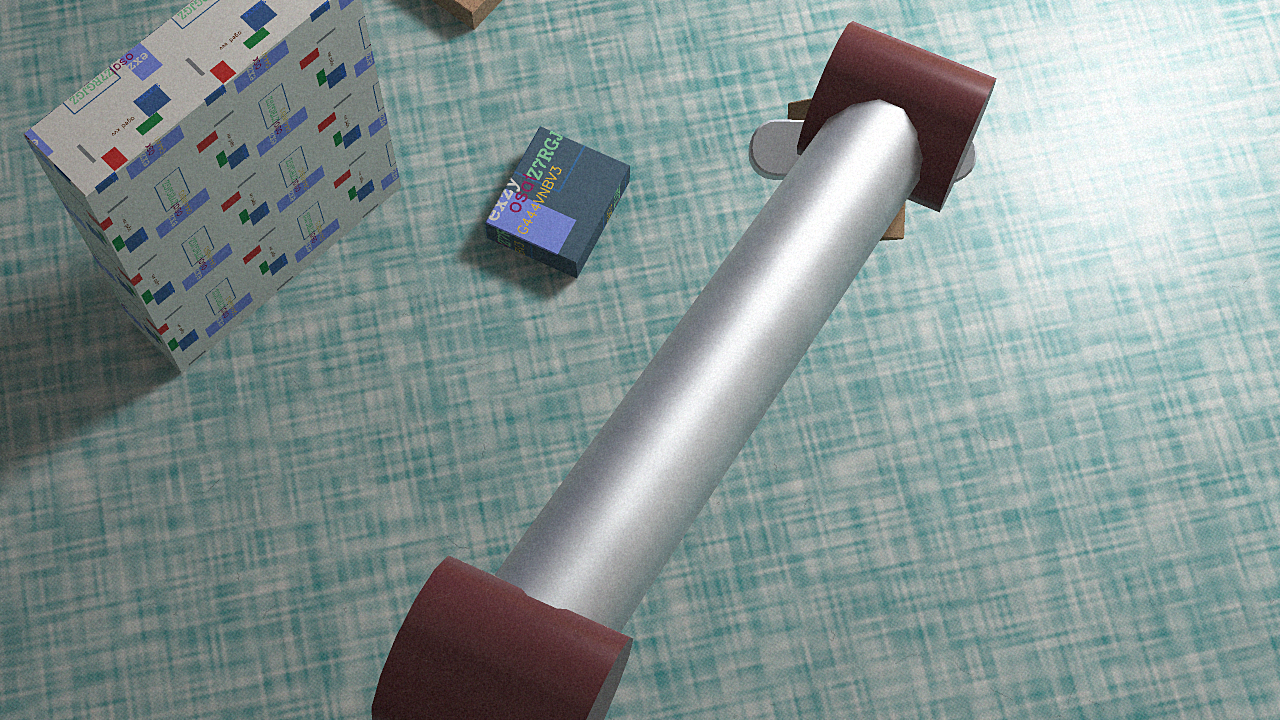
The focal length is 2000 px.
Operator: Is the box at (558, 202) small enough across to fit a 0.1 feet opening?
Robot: No.
